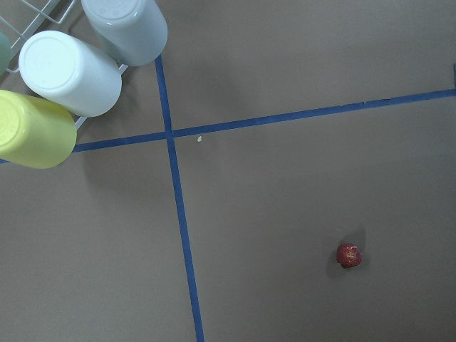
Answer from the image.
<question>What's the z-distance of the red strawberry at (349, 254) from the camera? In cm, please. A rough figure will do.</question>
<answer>41 centimeters</answer>
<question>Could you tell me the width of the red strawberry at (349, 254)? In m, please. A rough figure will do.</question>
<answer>0.03 meters</answer>
